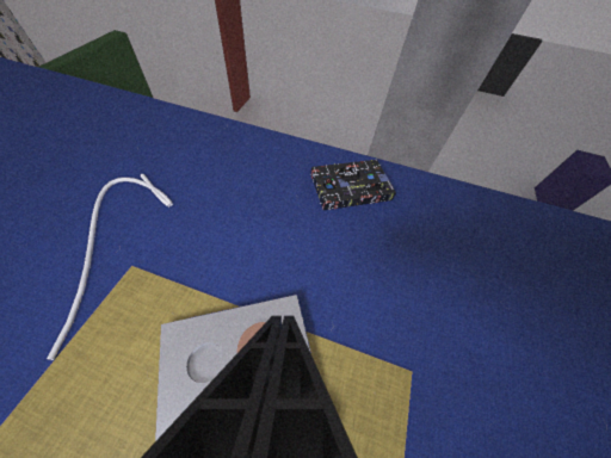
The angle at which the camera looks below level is 55 deg.
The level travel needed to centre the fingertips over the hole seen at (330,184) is 23 cm.
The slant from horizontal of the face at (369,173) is 0 deg.
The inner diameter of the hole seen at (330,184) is 2 cm.
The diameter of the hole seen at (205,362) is 3 cm.
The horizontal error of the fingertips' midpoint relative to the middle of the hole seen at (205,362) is 7 cm.
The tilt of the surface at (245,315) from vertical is 90 deg.
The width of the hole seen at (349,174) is 3 cm.
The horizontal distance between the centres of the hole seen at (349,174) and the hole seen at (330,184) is 4 cm.
